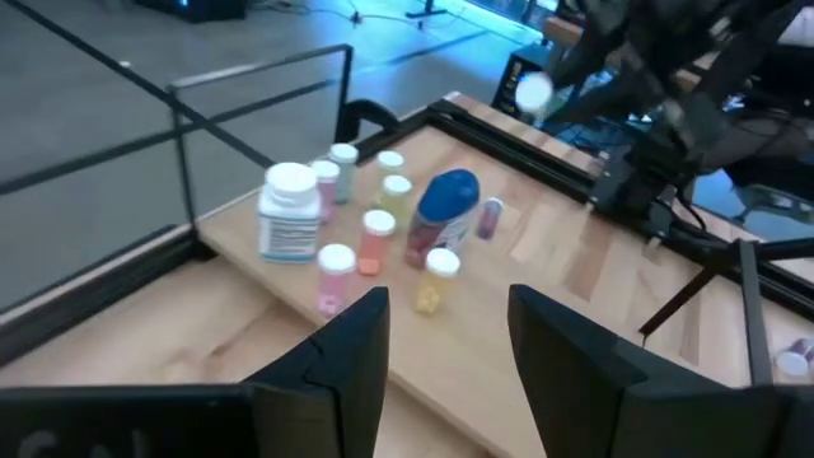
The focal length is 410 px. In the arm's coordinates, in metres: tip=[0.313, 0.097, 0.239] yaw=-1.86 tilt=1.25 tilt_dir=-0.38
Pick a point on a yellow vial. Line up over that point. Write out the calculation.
Yellow vial: pixel (439, 275)
Going straight down, the gripper lands: below the image
Gap right in the image ≈ 0.049 m
Gap up in the image ≈ 0.159 m
Image right, in the arm's axes = (cos(yaw), sin(yaw)) = (cos(-1.86), sin(-1.86)) = (-0.285, -0.958)
Image up, in the arm's axes = (-sin(yaw), cos(yaw)) = (0.958, -0.285)
Move = gap right · image right + gap up · image up = 0.049 · (-0.285, -0.958) + 0.159 · (0.958, -0.285) = (0.138, -0.092) m
New position = tip + move = (0.313, 0.097) + (0.138, -0.092) = (0.451, 0.005) m
Distance to move = √(0.138² + (-0.092)²) = 0.166 m
Lined up to begin with (within 0.02 m)? 0.166 ≥ 0.02, so no
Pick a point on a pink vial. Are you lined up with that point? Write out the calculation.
Pink vial: pixel (328, 185)
Going straight down, the gripper lands: below the image
Gap right in the image ≈ -0.052 m
Gap up in the image ≈ 0.254 m
Image right, in the arm's axes = (cos(yaw), sin(yaw)) = (cos(-1.86), sin(-1.86)) = (-0.285, -0.958)
Image up, in the arm's axes = (-sin(yaw), cos(yaw)) = (0.958, -0.285)
Move = gap right · image right + gap up · image up = -0.052 · (-0.285, -0.958) + 0.254 · (0.958, -0.285) = (0.258, -0.023) m
New position = tip + move = (0.313, 0.097) + (0.258, -0.023) = (0.571, 0.074) m
Distance to move = √(0.258² + (-0.023)²) = 0.259 m
Lined up (within 0.02 m)? 0.259 ≥ 0.02, so no
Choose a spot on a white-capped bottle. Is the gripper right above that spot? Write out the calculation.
White-capped bottle: pixel (289, 204)
Going straight down, the gripper lands: below the image
Gap right in the image ≈ -0.076 m
Gap up in the image ≈ 0.193 m
Image right, in the arm's axes = (cos(yaw), sin(yaw)) = (cos(-1.86), sin(-1.86)) = (-0.285, -0.958)
Image up, in the arm's axes = (-sin(yaw), cos(yaw)) = (0.958, -0.285)
Move = gap right · image right + gap up · image up = -0.076 · (-0.285, -0.958) + 0.193 · (0.958, -0.285) = (0.207, 0.018) m
New position = tip + move = (0.313, 0.097) + (0.207, 0.018) = (0.520, 0.115) m
Distance to move = √(0.207² + 0.018²) = 0.208 m
Lined up (within 0.02 m)? 0.208 ≥ 0.02, so no
